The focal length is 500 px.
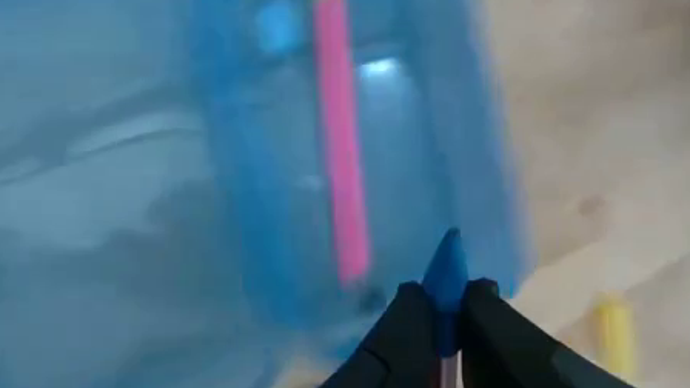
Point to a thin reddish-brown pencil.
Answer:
(444, 368)

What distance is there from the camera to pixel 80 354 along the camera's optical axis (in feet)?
0.74

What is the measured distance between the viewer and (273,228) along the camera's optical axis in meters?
0.26

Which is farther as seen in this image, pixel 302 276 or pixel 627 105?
pixel 627 105

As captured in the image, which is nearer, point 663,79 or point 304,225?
point 304,225

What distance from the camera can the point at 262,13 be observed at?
260 millimetres

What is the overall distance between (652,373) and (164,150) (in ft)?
1.21

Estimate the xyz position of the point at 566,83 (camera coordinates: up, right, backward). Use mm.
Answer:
(76, 152, -333)

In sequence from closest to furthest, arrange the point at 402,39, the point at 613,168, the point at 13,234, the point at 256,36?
the point at 13,234 → the point at 256,36 → the point at 402,39 → the point at 613,168

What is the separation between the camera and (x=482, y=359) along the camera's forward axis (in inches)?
3.07

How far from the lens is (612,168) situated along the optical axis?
0.34m

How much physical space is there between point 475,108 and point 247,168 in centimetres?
14.4

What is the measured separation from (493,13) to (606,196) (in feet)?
0.50

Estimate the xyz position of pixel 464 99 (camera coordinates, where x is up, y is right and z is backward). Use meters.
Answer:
(0.058, 0.073, -0.303)

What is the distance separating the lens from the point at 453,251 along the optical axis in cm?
10.4

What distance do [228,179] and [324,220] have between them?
0.05m

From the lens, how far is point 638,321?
348 mm

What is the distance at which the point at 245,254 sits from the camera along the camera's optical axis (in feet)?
0.82
